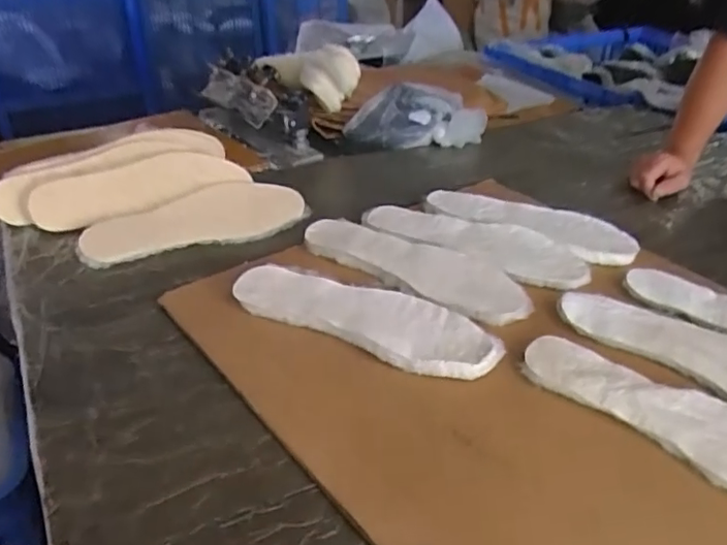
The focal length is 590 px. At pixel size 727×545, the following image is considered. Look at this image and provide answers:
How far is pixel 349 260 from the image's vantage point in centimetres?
70.4

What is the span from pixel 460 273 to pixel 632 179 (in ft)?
1.35

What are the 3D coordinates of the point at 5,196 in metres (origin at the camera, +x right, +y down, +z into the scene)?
(-0.457, -0.097, 0.750)

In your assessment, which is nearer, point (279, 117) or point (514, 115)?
point (279, 117)

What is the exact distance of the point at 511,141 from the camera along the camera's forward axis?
1.07m

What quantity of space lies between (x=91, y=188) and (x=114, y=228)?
0.07 m

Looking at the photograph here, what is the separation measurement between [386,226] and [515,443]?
1.166ft

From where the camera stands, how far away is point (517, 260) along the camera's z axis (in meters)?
0.68

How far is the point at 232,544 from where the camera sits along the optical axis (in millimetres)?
418

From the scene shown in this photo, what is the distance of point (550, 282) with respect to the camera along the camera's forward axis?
2.180 feet

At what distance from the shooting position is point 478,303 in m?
0.62

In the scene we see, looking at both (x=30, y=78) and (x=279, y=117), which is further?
(x=30, y=78)

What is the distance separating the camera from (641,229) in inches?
32.70

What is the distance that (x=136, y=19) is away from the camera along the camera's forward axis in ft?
7.56

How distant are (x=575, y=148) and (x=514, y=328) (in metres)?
0.62

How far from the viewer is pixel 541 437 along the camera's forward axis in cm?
49.6

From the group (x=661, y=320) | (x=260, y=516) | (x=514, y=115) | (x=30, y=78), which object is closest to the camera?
(x=260, y=516)

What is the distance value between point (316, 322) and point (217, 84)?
670 mm

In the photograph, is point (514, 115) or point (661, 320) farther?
point (514, 115)

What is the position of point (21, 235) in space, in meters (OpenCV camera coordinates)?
(-0.432, -0.046, 0.742)

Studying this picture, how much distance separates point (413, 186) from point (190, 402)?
0.60 m

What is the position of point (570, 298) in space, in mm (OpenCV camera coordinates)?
(226, 29, 640)

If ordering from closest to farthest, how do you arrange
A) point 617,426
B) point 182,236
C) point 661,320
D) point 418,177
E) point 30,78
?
point 617,426, point 661,320, point 182,236, point 418,177, point 30,78
